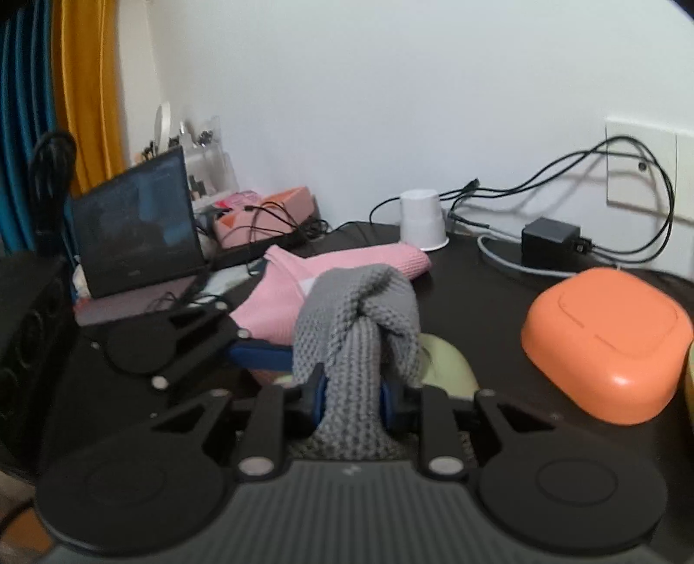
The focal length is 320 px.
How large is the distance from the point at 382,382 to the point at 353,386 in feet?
0.039

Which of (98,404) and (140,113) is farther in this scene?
(140,113)

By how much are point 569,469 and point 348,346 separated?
0.277 feet

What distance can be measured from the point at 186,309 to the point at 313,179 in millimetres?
523

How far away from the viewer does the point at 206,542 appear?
0.034 meters

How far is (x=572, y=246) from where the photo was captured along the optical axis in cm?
28.7

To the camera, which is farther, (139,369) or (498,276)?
(498,276)

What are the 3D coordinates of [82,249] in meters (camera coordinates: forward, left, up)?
(0.576, 0.656, 0.119)

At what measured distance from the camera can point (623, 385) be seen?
0.424 ft

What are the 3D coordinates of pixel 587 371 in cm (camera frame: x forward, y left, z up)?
(15.0, -13.8, -4.3)

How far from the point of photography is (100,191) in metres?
0.520

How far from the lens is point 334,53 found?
1.403 ft

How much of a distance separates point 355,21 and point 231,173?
671 millimetres

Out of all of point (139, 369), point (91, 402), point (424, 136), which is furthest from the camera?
point (424, 136)

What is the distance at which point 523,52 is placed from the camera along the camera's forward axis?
0.243 m

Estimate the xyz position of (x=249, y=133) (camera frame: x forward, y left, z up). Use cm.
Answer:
(73.6, 26.9, 43.1)

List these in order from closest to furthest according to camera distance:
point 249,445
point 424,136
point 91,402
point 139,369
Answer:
point 249,445 < point 91,402 < point 139,369 < point 424,136

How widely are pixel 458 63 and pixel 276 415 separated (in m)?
0.427

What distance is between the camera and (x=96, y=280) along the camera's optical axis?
601mm

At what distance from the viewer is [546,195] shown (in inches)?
12.63

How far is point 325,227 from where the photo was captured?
0.660 metres

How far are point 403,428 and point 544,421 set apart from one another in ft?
0.138

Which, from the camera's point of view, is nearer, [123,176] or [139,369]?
[139,369]
